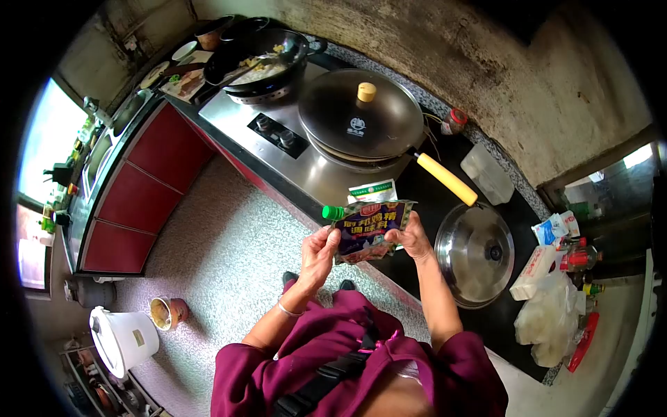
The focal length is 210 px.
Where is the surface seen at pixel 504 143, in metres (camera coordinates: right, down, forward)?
(0.568, -0.279, 0.551)

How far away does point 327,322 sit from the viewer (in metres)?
0.43

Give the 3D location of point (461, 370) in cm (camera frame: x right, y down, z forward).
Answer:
(15.0, 19.0, 19.1)

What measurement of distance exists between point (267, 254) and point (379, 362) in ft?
4.10

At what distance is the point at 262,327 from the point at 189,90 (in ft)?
3.10

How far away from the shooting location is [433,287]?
382mm

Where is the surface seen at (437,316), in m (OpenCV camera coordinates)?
(0.188, 0.189, 0.368)

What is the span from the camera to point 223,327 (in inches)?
47.48

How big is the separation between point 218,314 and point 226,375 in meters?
1.32

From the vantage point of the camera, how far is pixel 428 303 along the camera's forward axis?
389 mm

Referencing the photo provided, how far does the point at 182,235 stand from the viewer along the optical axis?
1.24 m

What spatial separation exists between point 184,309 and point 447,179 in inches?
65.56

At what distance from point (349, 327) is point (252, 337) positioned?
0.643 ft

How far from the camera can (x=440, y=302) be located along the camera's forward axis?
0.37m

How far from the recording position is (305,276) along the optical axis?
0.34m

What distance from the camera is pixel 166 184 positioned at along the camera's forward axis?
106.1 centimetres

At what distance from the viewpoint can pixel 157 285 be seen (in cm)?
118.4

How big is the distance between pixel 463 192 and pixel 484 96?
0.40 metres
